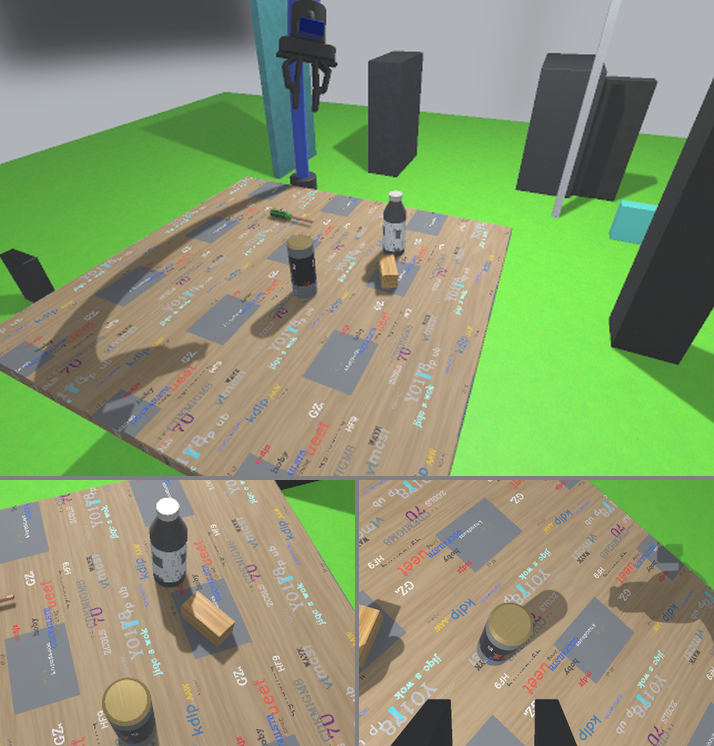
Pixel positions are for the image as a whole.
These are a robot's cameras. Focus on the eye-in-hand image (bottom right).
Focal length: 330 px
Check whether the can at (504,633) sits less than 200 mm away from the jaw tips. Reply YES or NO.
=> NO
